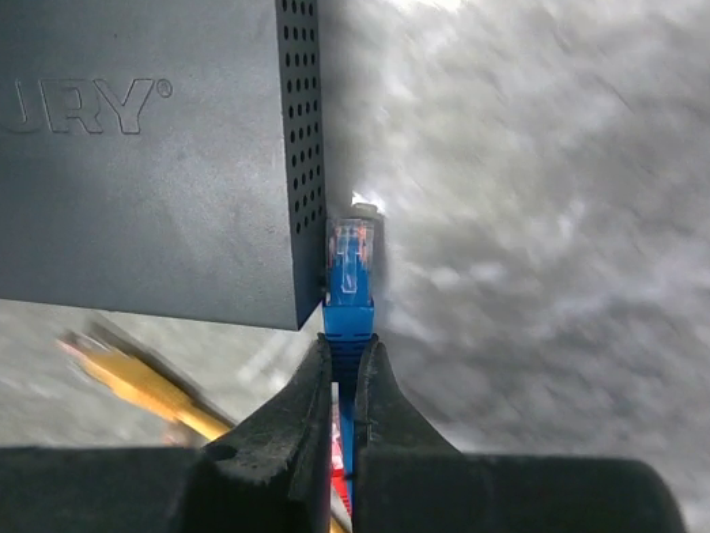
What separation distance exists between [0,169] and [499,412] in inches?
5.51

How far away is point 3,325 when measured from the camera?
7.28 inches

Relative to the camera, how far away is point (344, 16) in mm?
121

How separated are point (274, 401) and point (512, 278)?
6.8cm

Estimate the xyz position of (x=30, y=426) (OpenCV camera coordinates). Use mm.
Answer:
(-123, 60, 201)

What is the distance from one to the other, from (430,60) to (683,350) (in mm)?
92

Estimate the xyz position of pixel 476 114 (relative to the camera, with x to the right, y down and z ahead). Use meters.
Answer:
(0.028, -0.034, 0.121)

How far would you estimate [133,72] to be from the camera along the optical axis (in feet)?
0.360

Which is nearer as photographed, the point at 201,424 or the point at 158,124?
the point at 158,124

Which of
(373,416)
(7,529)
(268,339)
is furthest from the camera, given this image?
(268,339)

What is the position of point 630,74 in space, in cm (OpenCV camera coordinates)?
(5.7, -4.0, 11.1)

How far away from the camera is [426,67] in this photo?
0.396 ft

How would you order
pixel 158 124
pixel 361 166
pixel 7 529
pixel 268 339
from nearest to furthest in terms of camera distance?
pixel 7 529, pixel 158 124, pixel 361 166, pixel 268 339

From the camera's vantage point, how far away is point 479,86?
0.119 meters

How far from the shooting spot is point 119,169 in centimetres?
11.9

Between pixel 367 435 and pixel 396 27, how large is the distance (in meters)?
0.088

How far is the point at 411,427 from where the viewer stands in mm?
85

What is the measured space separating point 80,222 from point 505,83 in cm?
10.2

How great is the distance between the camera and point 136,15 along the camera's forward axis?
10.6 cm

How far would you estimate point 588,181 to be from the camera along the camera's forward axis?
0.120m

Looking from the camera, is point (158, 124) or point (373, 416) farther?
point (158, 124)

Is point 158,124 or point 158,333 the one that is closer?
point 158,124

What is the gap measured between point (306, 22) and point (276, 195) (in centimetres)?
3.7
